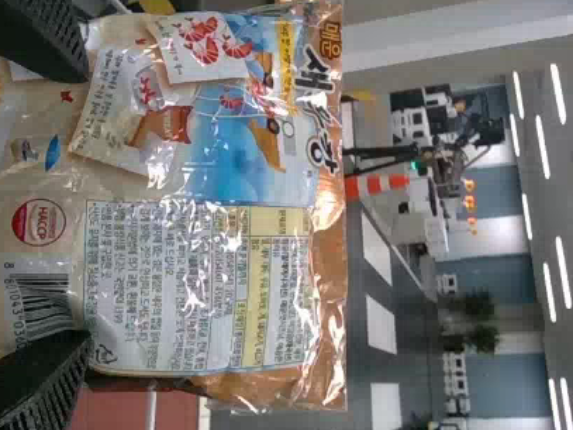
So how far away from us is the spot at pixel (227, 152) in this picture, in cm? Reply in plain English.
Roughly 17.9 cm.
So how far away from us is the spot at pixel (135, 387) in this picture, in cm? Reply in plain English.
Roughly 18.1 cm.
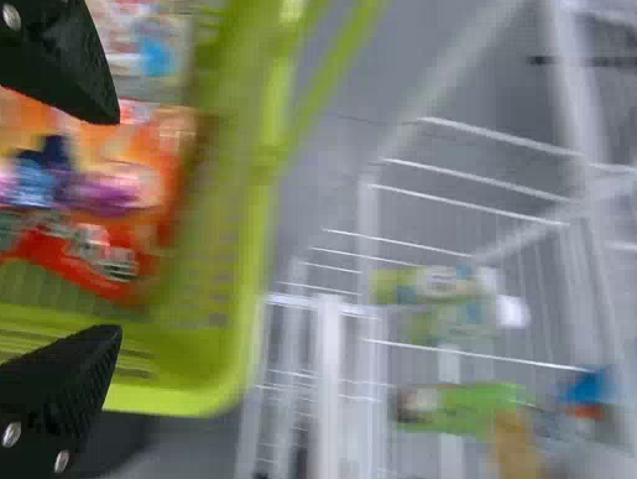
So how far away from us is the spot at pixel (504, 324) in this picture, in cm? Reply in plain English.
Roughly 61.7 cm.
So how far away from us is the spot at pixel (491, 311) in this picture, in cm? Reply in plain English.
Roughly 62.7 cm.
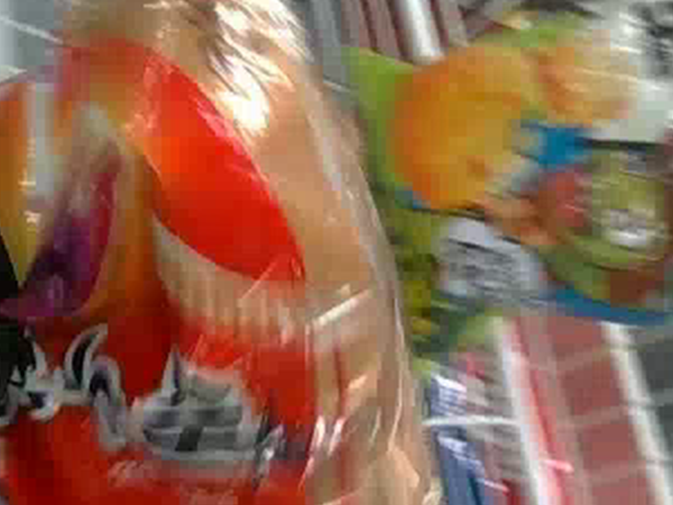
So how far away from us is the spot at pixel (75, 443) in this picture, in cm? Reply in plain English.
Roughly 17.4 cm.
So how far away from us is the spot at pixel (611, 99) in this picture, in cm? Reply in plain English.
Roughly 33.1 cm.
